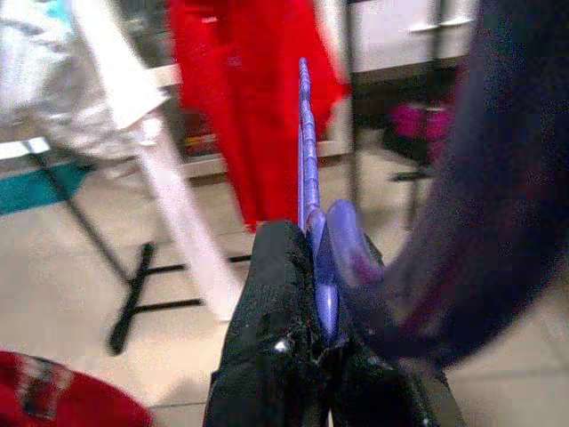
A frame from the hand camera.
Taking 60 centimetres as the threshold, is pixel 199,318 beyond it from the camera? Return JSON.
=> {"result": true}
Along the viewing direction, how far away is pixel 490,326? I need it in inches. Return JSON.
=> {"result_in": 2.6}
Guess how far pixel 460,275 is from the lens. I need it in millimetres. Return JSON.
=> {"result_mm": 65}
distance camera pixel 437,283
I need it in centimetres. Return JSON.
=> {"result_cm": 6.6}
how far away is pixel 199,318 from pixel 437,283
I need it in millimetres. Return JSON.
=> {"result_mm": 935}
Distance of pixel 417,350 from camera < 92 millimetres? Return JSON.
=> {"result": true}
